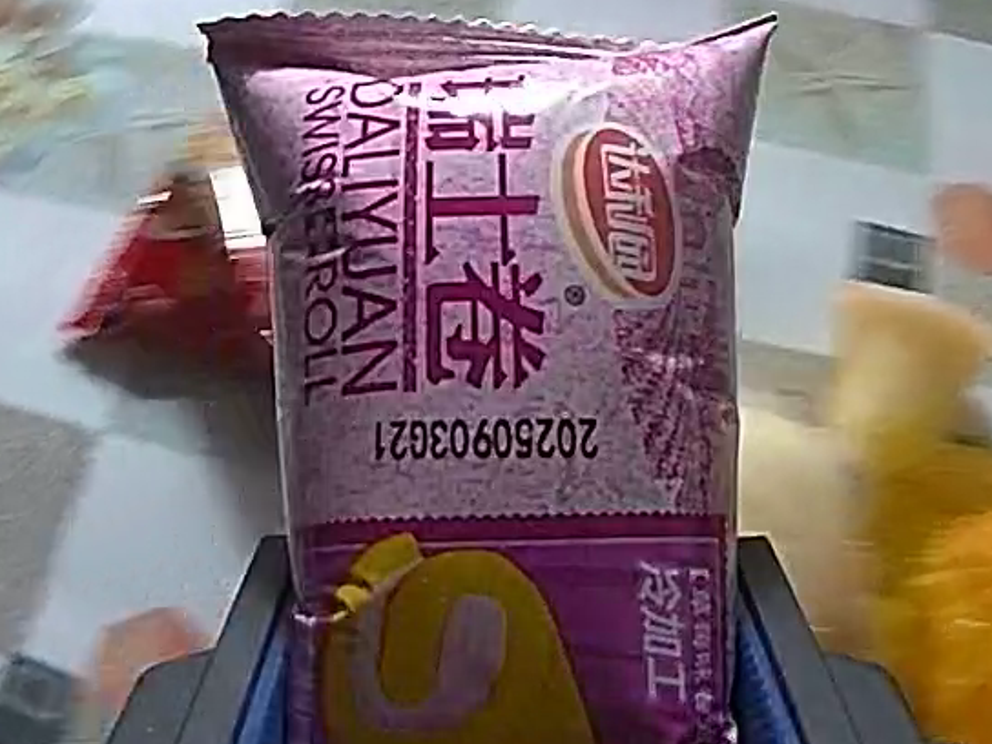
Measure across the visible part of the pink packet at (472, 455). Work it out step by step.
True size ≈ 4.2 cm
Endpoints: (281, 454), (735, 458)
Apparent size = sqrt((735 - 281)^2 + (458 - 454)^2) = 454 px
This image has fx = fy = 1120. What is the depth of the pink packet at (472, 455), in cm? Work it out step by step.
Depth = focal length * true size / apparent size = 1120 * 4.2 / 454 = 10.4 cm
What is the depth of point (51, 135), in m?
0.312
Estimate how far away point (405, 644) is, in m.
0.091
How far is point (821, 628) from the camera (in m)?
0.213
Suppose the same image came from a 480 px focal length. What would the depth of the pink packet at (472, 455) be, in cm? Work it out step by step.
Depth = focal length * true size / apparent size = 480 * 4.2 / 454 = 4.4 cm
